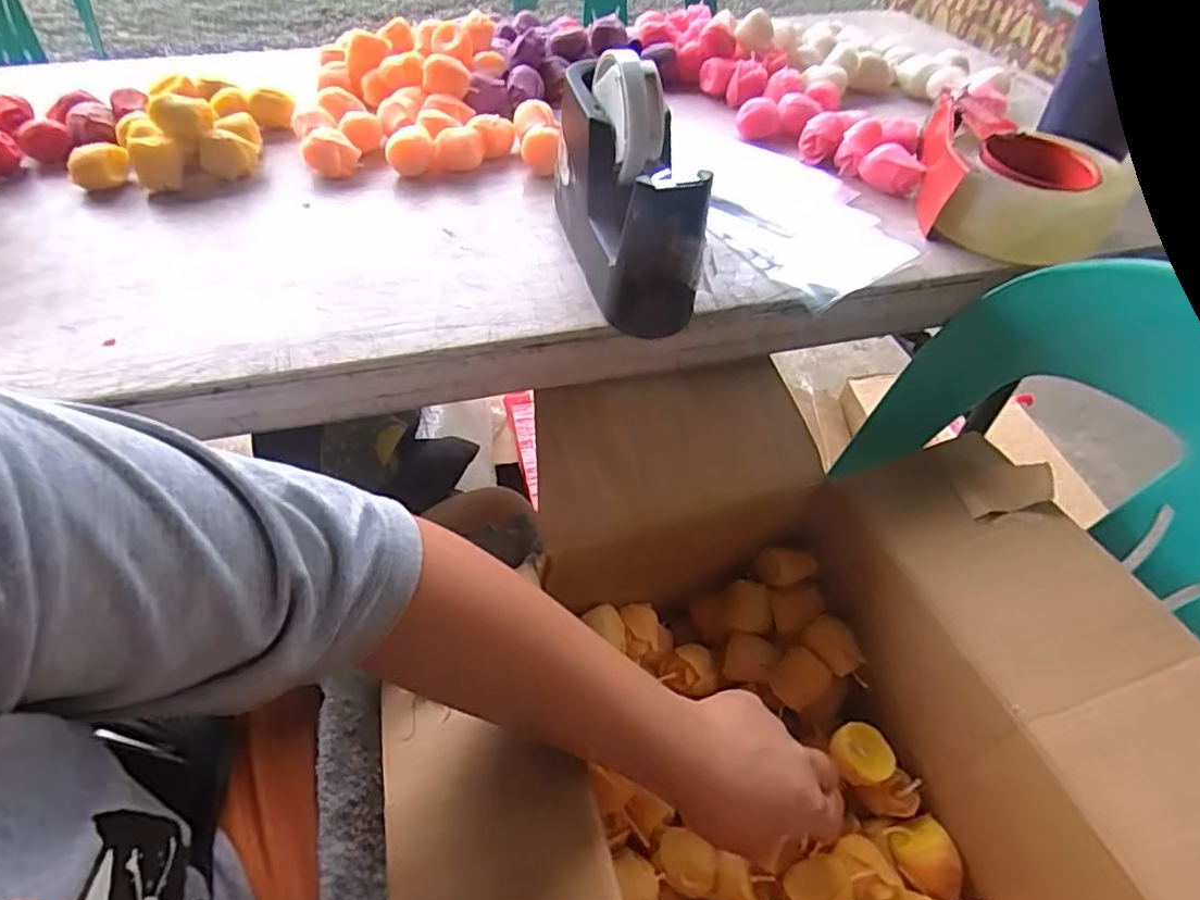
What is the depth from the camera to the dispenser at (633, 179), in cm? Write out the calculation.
Edge pixels: (644, 58), (622, 333)
Physical size parallel to the image plane ≈ 18.2 cm
Size in pixels = √((644 - 622)² + (333 - 58)²) = 276 px
Focal length ≈ 670 px
Distance from the camera = focal length × physical size / size in pixels = 670 × 18.2 / 276 = 44.2 cm
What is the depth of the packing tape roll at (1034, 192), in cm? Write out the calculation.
Edge pixels: (966, 158), (1113, 230)
Physical size parallel to the image plane ≈ 12.3 cm
Size in pixels = √((1113 - 966)² + (230 - 158)²) = 164 px
Distance from the camera = focal length × physical size / size in pixels = 670 × 12.3 / 164 = 50.2 cm
